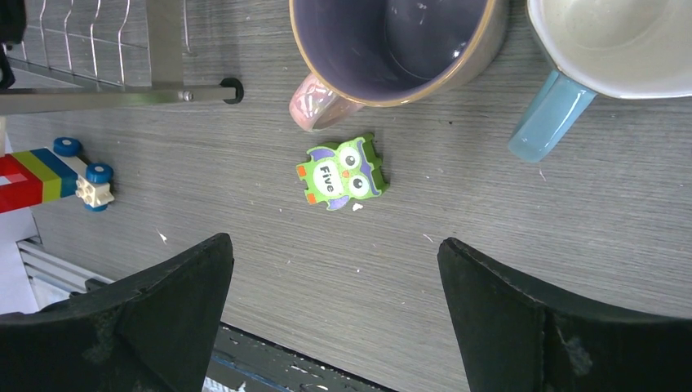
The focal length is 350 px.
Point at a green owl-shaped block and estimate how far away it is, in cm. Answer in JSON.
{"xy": [342, 173], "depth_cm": 28.3}
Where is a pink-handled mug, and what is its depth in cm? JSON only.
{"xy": [390, 51], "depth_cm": 24.5}
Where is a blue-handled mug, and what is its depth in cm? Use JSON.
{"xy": [616, 42], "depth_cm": 19.8}
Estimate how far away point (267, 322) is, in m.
0.411
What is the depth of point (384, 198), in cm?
29.4
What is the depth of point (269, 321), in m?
0.408
